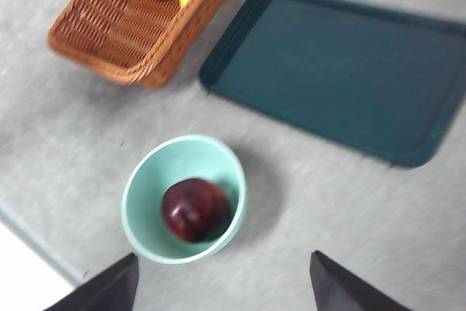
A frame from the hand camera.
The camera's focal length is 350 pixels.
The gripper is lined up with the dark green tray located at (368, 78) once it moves 14.4cm right and 3.9cm up.
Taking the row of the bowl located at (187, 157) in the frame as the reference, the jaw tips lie below it.
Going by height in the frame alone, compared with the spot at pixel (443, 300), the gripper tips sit higher.
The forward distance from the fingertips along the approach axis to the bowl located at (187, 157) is 23.6cm.
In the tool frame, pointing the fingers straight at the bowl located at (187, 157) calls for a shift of 3.7cm left and 3.6cm down.
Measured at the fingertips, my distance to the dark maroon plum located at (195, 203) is 18.3cm.
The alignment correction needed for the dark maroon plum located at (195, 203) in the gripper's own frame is 2.5cm left and 5.8cm down.
